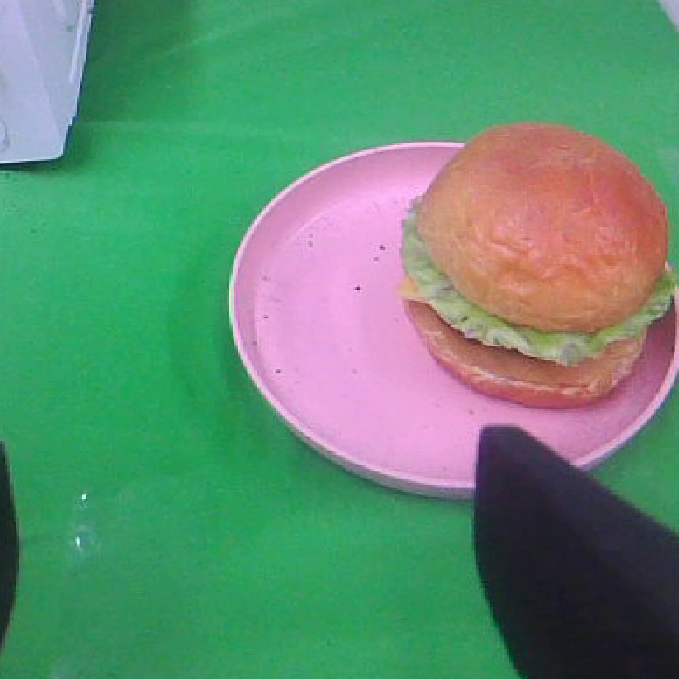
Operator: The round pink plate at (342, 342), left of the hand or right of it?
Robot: right
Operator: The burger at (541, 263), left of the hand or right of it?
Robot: right
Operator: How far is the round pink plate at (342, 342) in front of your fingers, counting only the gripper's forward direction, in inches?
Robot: ~11.1 inches
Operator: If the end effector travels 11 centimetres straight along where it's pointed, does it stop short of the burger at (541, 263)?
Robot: yep
